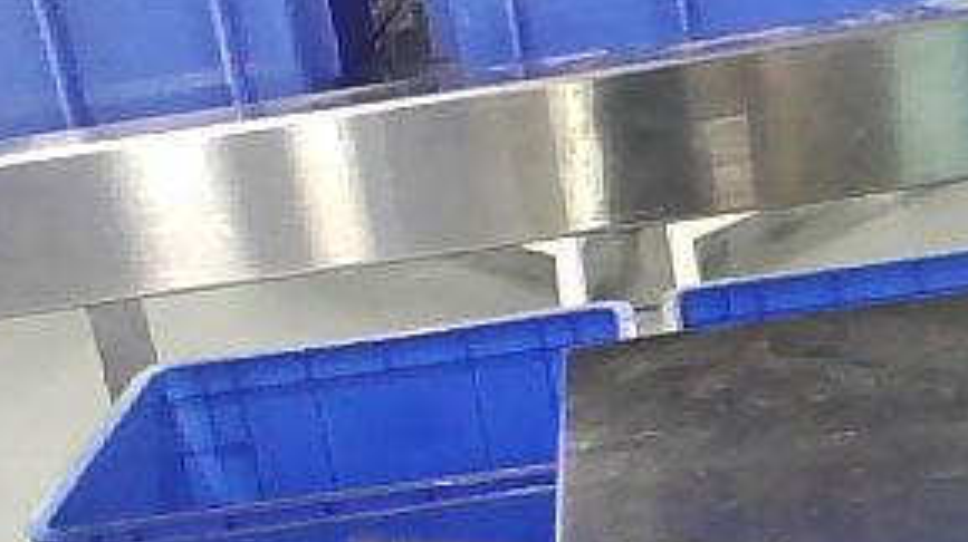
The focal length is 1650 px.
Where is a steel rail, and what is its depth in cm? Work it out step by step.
Location: (484, 168)
Endpoints: (539, 82), (561, 234)
Apparent span = √((561 − 539)² + (234 − 82)²) = 154 px
Actual span ≈ 5.6 cm
Distance = focal length × actual span / apparent span = 1650 × 5.6 / 154 = 60.0 cm
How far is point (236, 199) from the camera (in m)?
0.597
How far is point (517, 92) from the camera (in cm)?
58.5
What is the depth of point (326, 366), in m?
1.422
